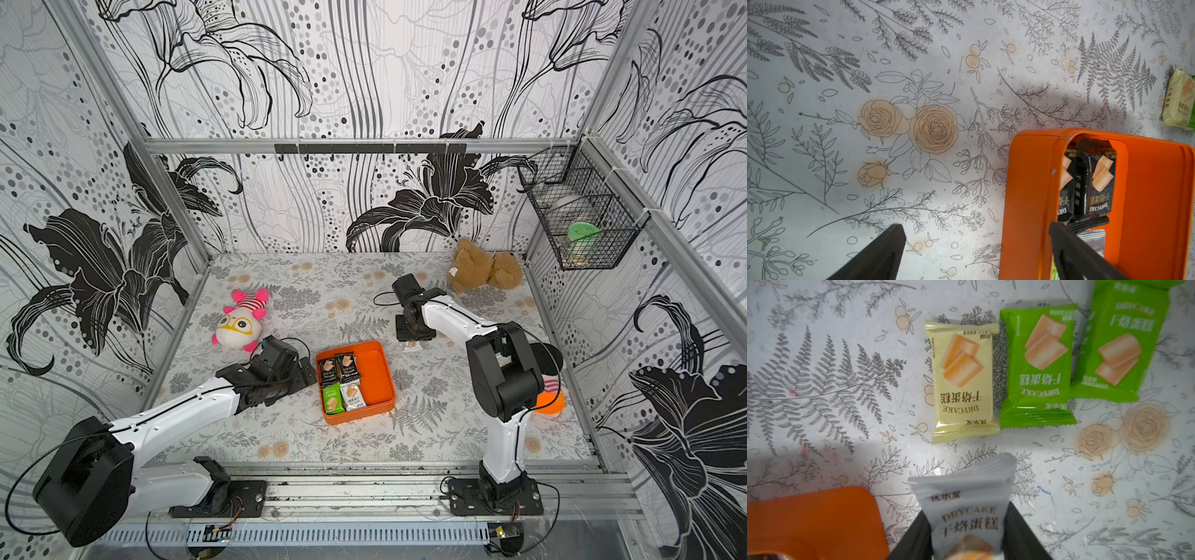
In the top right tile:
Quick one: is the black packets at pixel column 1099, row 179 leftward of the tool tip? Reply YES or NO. NO
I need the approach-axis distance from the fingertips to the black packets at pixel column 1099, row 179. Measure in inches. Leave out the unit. 2.2
